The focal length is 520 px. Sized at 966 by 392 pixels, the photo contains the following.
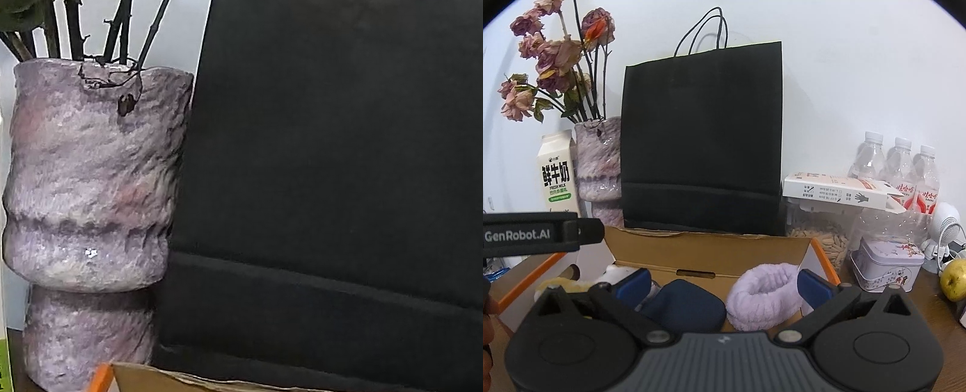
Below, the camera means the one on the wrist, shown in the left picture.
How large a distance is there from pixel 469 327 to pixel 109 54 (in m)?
0.278

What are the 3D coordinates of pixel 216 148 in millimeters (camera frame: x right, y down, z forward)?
(-15, -29, 311)

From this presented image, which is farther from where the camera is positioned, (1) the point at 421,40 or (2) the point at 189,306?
(2) the point at 189,306

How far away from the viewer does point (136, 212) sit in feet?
1.059

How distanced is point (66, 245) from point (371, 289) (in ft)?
0.627

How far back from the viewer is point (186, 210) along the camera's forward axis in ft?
1.040

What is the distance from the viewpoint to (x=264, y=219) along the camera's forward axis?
31.2 centimetres

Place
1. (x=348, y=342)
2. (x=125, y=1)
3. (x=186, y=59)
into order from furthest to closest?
(x=186, y=59)
(x=348, y=342)
(x=125, y=1)

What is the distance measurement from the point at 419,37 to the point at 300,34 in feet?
0.230

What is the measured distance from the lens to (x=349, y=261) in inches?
12.12

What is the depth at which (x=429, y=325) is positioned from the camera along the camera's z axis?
0.302 metres

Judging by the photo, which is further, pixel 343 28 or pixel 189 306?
pixel 189 306

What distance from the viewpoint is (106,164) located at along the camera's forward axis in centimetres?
30.8

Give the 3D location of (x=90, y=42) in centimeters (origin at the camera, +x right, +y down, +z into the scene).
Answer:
(-12.7, -13.6, 42.2)

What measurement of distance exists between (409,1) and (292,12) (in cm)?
7.0

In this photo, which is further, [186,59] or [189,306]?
[186,59]

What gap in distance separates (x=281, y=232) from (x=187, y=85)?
4.33 inches

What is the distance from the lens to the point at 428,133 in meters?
0.291

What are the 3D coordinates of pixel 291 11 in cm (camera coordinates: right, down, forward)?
(2.9, -11.1, 29.6)

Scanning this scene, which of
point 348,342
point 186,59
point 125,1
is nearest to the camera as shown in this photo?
point 125,1

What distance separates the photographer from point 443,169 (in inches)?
11.48

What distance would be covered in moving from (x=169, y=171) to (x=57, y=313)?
12.6cm

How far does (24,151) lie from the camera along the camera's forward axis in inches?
12.25
